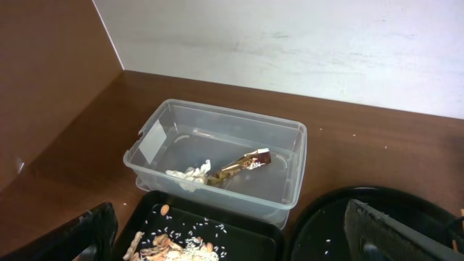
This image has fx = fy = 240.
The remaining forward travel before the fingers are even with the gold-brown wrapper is 352 mm.
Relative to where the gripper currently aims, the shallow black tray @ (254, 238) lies 39 mm to the right and 286 mm down.
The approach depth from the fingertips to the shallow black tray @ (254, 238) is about 224 mm.
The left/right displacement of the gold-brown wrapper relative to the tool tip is 49 mm to the right.
